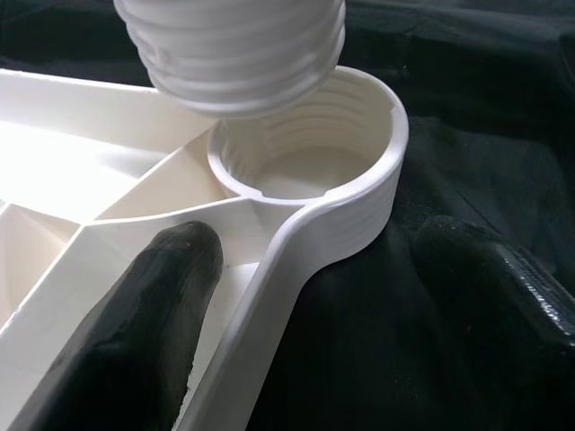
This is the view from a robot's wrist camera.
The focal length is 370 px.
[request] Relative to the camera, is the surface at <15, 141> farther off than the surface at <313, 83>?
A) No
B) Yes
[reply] B
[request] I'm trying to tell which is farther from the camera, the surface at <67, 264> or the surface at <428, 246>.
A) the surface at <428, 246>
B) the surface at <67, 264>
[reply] B
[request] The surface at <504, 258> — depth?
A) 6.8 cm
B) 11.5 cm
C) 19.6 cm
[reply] A
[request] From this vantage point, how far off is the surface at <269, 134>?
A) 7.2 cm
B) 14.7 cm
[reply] B
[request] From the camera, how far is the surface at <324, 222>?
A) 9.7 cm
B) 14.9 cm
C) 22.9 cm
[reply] A
